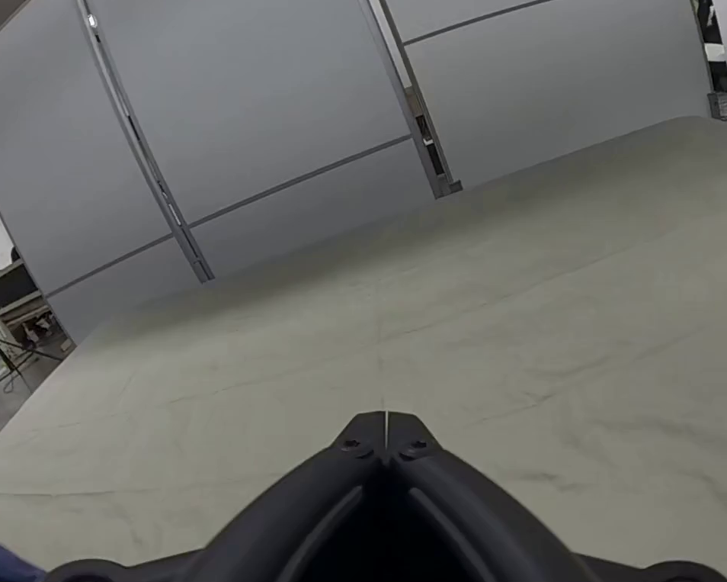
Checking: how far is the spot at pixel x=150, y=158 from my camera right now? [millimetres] About 1504 mm.
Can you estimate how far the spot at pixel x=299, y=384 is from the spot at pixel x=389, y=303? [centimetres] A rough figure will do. About 21 cm.
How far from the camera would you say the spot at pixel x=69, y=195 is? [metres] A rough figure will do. About 1.58 m.
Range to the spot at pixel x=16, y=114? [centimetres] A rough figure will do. About 142 cm.
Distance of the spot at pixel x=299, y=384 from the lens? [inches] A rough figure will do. About 25 in.
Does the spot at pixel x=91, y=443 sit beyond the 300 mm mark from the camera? Yes.
